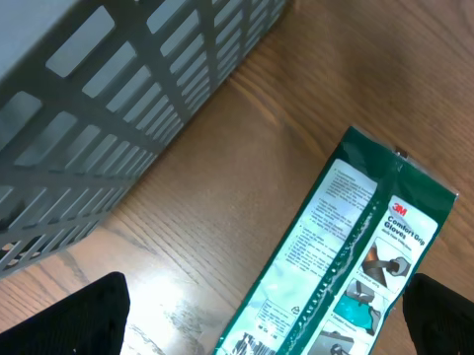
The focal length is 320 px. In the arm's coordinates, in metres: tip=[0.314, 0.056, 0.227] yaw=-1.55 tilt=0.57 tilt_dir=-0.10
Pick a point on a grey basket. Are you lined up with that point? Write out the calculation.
Grey basket: at (60, 131)
Spot straight below the gripper: (244, 236)
Error right in the picture ≈ -0.079 m
Error up in the picture ≈ 0.054 m
Picture right, in the arm's axes = (cos(yaw), sin(yaw)) = (cos(-1.55), sin(-1.55)) = (0.021, -1.000)
Picture up, in the arm's axes = (-sin(yaw), cos(yaw)) = (1.000, 0.021)
Move = error right × picture right + error up × picture up = -0.079 × (0.021, -1.000) + 0.054 × (1.000, 0.021) = (0.052, 0.080) m
Target = tip + move = (0.314, 0.056) + (0.052, 0.080) = (0.366, 0.136) m
Length of the move = √(0.052² + 0.080²) = 0.095 m
Lined up (within 0.02 m)? 0.095 ≥ 0.02, so no
